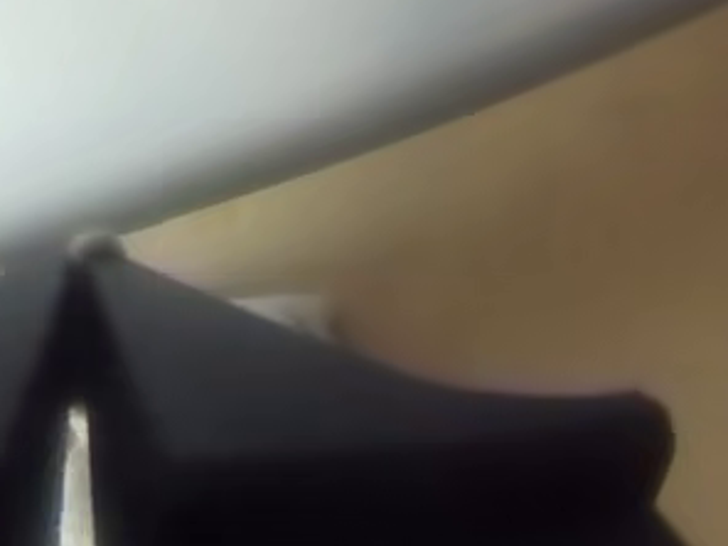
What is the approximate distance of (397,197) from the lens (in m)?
0.554

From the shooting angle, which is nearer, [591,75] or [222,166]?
[591,75]

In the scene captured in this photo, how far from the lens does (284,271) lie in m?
0.569

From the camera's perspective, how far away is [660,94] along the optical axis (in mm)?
486

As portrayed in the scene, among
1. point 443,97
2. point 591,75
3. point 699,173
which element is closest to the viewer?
point 699,173

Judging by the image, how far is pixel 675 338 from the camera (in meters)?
0.422

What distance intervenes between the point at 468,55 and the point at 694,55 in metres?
0.217

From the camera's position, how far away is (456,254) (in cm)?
51.2

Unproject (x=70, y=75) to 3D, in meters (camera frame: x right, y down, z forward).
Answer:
(-0.247, -0.166, 0.667)

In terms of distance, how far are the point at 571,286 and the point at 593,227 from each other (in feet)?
0.120

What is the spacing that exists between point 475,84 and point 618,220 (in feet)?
0.840

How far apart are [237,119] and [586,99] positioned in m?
0.324

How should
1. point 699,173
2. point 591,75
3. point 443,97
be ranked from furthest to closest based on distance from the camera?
point 443,97 → point 591,75 → point 699,173

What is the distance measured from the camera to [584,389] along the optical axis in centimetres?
43.5

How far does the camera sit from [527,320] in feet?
1.537

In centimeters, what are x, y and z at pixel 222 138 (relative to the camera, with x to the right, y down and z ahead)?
(-12.6, -11.9, 73.8)

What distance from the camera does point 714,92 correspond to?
468mm

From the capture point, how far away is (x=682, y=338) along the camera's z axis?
42.0cm

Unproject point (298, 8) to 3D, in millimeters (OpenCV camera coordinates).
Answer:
(-46, -196, 610)

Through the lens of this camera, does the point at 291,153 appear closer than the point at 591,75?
No

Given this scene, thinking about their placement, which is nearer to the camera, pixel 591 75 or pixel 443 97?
pixel 591 75

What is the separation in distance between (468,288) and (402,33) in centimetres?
23.8

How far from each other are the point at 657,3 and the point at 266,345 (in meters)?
0.636
